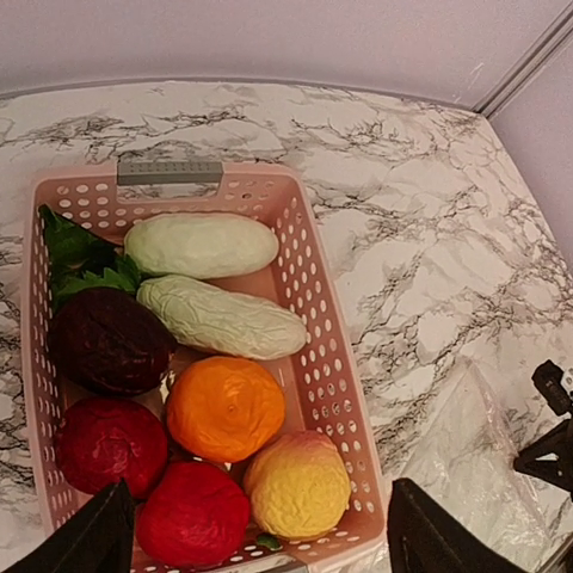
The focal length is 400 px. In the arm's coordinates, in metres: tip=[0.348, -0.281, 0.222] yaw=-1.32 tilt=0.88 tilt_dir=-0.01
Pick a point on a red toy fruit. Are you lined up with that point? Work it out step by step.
Red toy fruit: pixel (109, 441)
Going straight down, the gripper lands at: (186, 478)
Offset right in the picture ≈ -0.046 m
Offset up in the picture ≈ 0.020 m
Picture right, in the arm's axes = (cos(yaw), sin(yaw)) = (cos(-1.32), sin(-1.32)) = (0.248, -0.969)
Picture up, in the arm's axes = (-sin(yaw), cos(yaw)) = (0.969, 0.248)
Move = offset right × picture right + offset up × picture up = -0.046 × (0.248, -0.969) + 0.020 × (0.969, 0.248) = (0.008, 0.050) m
New position = tip + move = (0.348, -0.281) + (0.008, 0.050) = (0.356, -0.231) m
Length of the move = √(0.008² + 0.050²) = 0.051 m
Lined up (within 0.02 m)? 0.051 ≥ 0.02, so no
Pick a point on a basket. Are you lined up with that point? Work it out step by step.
Basket: pixel (98, 196)
Going straight down, the gripper lands at: (186, 478)
Offset right in the picture ≈ -0.077 m
Offset up in the picture ≈ 0.194 m
Picture right, in the arm's axes = (cos(yaw), sin(yaw)) = (cos(-1.32), sin(-1.32)) = (0.248, -0.969)
Picture up, in the arm's axes = (-sin(yaw), cos(yaw)) = (0.969, 0.248)
Move = offset right × picture right + offset up × picture up = -0.077 × (0.248, -0.969) + 0.194 × (0.969, 0.248) = (0.169, 0.123) m
New position = tip + move = (0.348, -0.281) + (0.169, 0.123) = (0.517, -0.158) m
Length of the move = √(0.169² + 0.123²) = 0.209 m
Lined up (within 0.02 m)? 0.209 ≥ 0.02, so no
